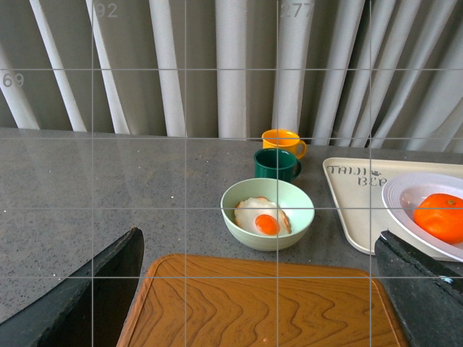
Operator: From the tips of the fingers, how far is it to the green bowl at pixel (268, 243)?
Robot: Approximately 26.6 centimeters
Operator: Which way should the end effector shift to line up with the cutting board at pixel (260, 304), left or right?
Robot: Right
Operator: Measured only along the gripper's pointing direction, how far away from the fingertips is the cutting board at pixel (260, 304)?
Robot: Approximately 12.8 centimeters
